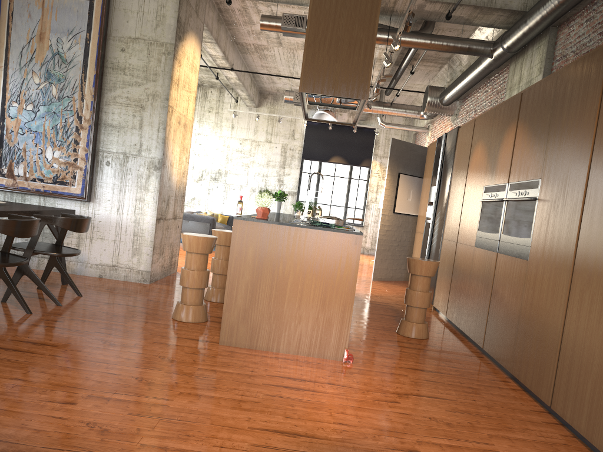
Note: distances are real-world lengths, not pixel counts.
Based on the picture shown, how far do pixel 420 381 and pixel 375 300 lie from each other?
13.6 feet

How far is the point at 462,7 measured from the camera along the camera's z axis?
25.6 ft

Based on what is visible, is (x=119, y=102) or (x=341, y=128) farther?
(x=341, y=128)

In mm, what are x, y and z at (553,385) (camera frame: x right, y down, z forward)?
(2053, 1162, 4257)

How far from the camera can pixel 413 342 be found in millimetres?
6200

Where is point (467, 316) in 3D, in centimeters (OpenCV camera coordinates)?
(214, 95, 671)

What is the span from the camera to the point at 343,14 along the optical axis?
489 centimetres

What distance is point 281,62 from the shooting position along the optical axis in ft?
47.1

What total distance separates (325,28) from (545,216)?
269cm

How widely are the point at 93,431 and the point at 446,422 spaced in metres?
2.42

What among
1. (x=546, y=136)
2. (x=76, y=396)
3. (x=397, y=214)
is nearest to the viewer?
(x=76, y=396)

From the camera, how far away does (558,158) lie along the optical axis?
468 centimetres

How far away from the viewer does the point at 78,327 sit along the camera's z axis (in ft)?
16.6

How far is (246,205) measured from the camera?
61.7 ft

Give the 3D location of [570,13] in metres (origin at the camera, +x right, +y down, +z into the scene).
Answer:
(3.49, -2.98, 6.77)

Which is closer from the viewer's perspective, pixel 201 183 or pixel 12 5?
pixel 12 5

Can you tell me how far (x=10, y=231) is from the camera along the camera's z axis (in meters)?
4.73

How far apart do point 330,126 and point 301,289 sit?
13.2 metres

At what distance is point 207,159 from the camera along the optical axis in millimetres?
18747

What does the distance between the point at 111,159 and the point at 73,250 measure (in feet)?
6.37

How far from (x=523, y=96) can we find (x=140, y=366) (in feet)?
15.8

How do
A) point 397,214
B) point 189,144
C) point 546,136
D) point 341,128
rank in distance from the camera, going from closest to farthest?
point 546,136 < point 189,144 < point 397,214 < point 341,128
